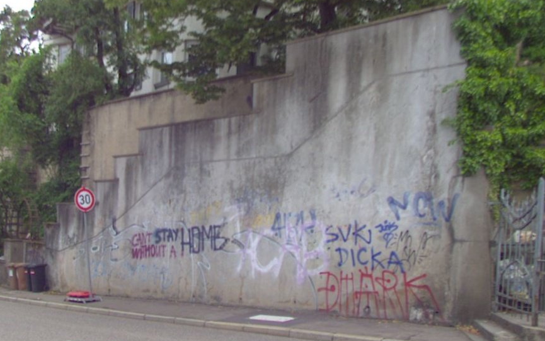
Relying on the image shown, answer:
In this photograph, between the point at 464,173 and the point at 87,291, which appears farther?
the point at 87,291

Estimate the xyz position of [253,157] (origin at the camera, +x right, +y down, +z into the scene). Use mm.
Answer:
(-450, -264, 13948)

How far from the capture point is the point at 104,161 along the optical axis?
20620 millimetres

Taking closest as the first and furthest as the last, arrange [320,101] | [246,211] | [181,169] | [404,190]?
[404,190] → [320,101] → [246,211] → [181,169]

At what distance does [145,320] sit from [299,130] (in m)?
5.09

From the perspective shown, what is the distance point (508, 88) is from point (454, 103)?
793mm

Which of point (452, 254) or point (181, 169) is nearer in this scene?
point (452, 254)

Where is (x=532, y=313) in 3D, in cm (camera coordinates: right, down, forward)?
(367, 203, 973)

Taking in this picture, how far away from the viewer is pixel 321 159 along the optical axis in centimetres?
1282

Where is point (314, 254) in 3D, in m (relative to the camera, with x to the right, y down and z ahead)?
(0.81, 1.63, 12.76)

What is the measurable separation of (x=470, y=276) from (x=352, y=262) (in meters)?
2.14

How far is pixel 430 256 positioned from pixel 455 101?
253 cm

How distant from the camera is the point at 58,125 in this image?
79.5 ft

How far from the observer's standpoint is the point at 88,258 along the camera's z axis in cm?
1776

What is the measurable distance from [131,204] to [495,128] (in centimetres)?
926

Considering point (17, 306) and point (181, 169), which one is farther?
point (17, 306)

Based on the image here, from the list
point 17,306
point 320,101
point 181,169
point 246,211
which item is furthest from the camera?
point 17,306

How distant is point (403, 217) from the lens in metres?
11.6

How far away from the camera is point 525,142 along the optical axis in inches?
450

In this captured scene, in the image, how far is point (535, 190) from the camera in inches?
459

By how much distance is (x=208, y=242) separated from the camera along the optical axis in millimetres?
14643

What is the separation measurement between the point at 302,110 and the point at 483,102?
11.5 ft

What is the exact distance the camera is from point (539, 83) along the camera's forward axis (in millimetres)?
11755
